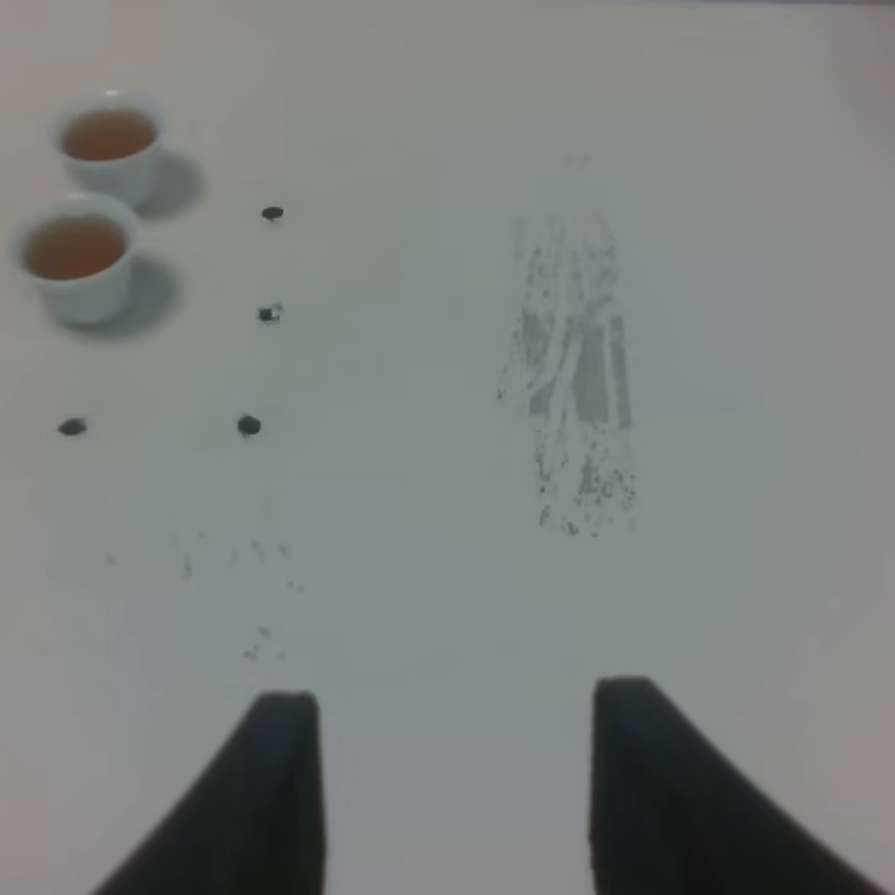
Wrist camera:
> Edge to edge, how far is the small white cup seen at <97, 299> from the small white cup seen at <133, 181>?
~2.9 centimeters.
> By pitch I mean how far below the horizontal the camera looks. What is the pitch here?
~52°.
